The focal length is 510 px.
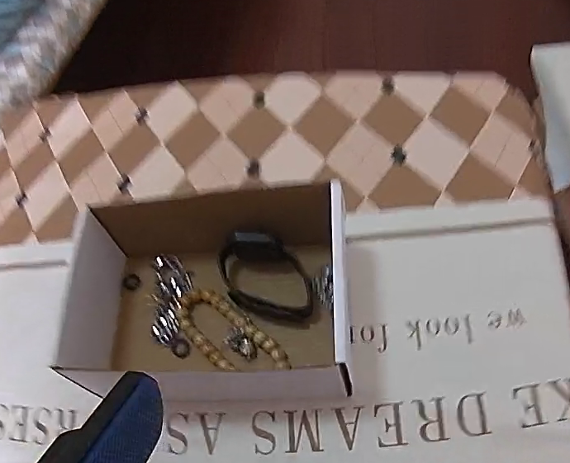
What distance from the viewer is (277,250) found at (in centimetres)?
35.1

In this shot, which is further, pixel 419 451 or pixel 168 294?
pixel 168 294

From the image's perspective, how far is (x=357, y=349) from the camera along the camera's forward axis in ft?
1.077

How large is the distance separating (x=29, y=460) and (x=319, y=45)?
1129 millimetres

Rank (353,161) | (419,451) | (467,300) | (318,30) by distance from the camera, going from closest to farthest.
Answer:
(419,451)
(467,300)
(353,161)
(318,30)

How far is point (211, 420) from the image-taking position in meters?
0.319

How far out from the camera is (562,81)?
0.749m

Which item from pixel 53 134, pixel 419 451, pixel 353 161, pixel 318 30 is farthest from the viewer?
pixel 318 30

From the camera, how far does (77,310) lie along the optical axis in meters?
0.315

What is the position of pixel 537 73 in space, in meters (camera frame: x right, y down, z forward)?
(0.439, -0.286, 0.793)

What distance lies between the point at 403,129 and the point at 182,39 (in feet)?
3.528

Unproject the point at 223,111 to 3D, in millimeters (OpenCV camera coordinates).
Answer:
(-60, -113, 470)

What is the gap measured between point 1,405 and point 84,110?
1.022 feet

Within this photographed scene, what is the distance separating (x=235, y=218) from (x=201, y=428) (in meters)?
0.144

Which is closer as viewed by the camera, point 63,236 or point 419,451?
point 419,451

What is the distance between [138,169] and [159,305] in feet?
0.470

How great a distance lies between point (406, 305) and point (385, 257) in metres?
0.041

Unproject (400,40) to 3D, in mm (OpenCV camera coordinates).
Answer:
(275, -477, 1184)

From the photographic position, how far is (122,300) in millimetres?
377

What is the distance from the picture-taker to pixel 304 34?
1248mm

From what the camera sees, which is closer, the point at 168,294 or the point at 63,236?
the point at 168,294

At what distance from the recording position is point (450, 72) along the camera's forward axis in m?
1.103

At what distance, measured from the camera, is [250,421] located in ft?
1.031
